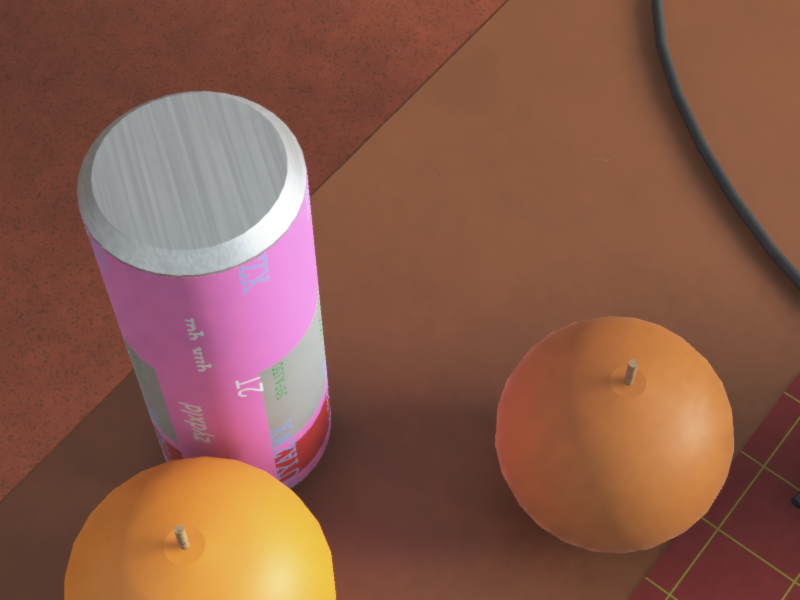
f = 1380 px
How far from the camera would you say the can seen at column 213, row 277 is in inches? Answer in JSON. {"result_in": 12.2}
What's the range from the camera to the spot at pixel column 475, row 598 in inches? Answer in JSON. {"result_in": 15.8}
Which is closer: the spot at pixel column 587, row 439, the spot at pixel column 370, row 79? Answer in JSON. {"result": "spot at pixel column 587, row 439"}
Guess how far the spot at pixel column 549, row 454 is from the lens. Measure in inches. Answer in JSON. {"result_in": 14.6}
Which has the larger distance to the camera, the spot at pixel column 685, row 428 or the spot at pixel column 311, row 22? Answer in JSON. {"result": "spot at pixel column 311, row 22"}
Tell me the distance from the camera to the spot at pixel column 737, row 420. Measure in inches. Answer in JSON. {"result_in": 17.0}
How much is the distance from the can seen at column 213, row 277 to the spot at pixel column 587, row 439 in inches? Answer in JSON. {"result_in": 4.5}
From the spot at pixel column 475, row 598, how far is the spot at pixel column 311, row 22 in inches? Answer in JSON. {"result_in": 56.8}
